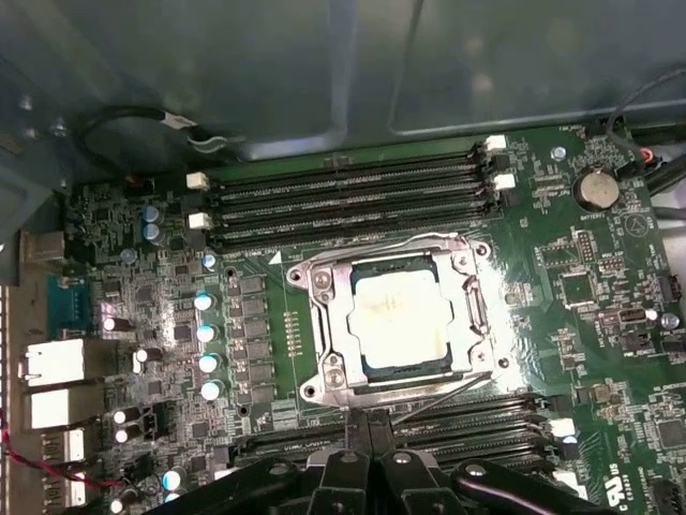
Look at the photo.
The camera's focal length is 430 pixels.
How far off is the cpu at (399, 313) from whoever took this picture (cm)? The z-distance from the camera to the cpu at (399, 313) is 20.1 cm.
How far off is the motherboard at (579, 269) from whoever took this picture (cm)? The z-distance from the camera to the motherboard at (579, 269) is 21.5 cm.
How far off is point (352, 401) from whoever took this picture (cm)? The z-distance from the camera to point (352, 401) is 20.0 cm.
How far off is point (587, 278) from whoever took this picture (cm)? The z-distance from the camera to point (587, 278) is 21.4 cm.
